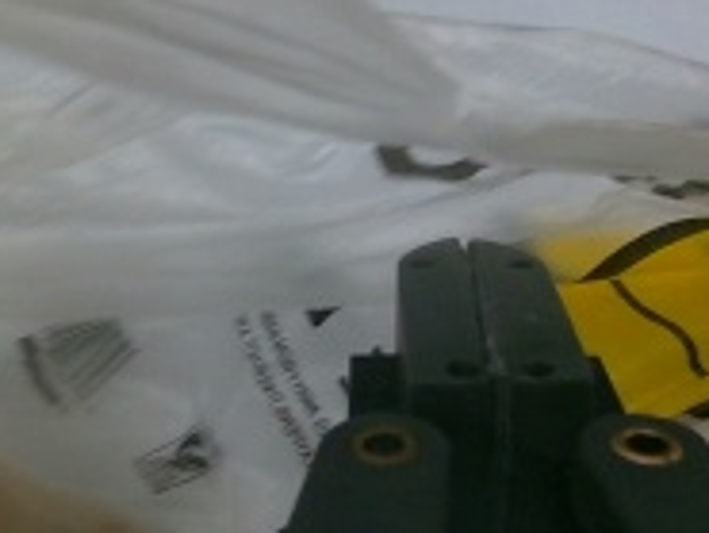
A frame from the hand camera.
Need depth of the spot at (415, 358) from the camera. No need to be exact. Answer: Maybe 3 inches.
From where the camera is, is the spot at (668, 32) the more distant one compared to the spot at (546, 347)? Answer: yes
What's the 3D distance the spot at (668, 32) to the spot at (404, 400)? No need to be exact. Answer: About 9 inches, straight-line.
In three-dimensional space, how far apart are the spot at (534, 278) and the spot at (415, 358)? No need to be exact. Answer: approx 1 inch
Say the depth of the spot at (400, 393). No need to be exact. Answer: That's 3 inches.
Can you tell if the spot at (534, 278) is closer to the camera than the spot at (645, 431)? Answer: no
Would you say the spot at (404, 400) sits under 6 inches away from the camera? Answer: yes
